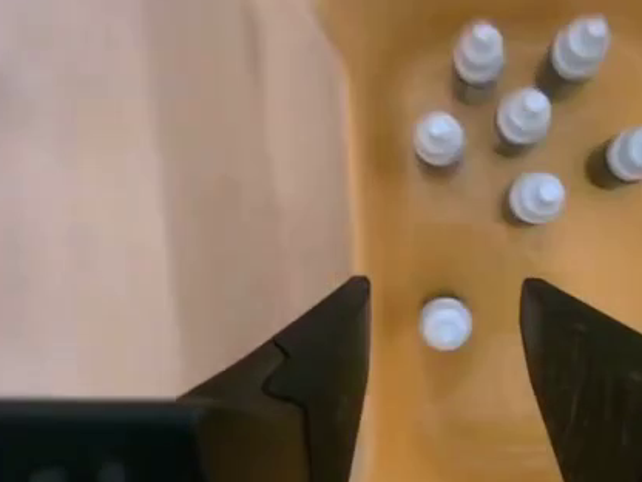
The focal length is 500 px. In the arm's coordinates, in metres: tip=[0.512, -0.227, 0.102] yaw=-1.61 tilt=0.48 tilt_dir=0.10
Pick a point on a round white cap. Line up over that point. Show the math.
Round white cap: pixel (445, 322)
Where the gripper would land: (442, 301)
Gap right in the image: about 0.001 m
Gap up in the image: about -0.007 m
Image right, in the arm's axes = (cos(yaw), sin(yaw)) = (cos(-1.61), sin(-1.61)) = (-0.039, -0.999)
Image up, in the arm's axes = (-sin(yaw), cos(yaw)) = (0.999, -0.039)
Move = gap right * image right + gap up * image up = 0.001 * (-0.039, -0.999) + (-0.007) * (0.999, -0.039) = (-0.007, -0.001) m
Target = tip + move = (0.512, -0.227) + (-0.007, -0.001) = (0.505, -0.228) m
Length of the move = sqrt((-0.007)^2 + (-0.001)^2) = 0.007 m
Lined up before moving (within 0.02 m)? 0.007 < 0.02, so yes
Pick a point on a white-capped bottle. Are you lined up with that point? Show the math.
White-capped bottle: pixel (581, 44)
Where the gripper would land: (442, 301)
Gap right in the image: about 0.047 m
Gap up in the image: about 0.083 m
Image right, in the arm's axes = (cos(yaw), sin(yaw)) = (cos(-1.61), sin(-1.61)) = (-0.039, -0.999)
Image up, in the arm's axes = (-sin(yaw), cos(yaw)) = (0.999, -0.039)
Move = gap right * image right + gap up * image up = 0.047 * (-0.039, -0.999) + 0.083 * (0.999, -0.039) = (0.081, -0.050) m
Target = tip + move = (0.512, -0.227) + (0.081, -0.050) = (0.593, -0.277) m
Length of the move = sqrt(0.081^2 + (-0.050)^2) = 0.095 m
Lined up (within 0.02 m)? 0.095 >= 0.02, so no
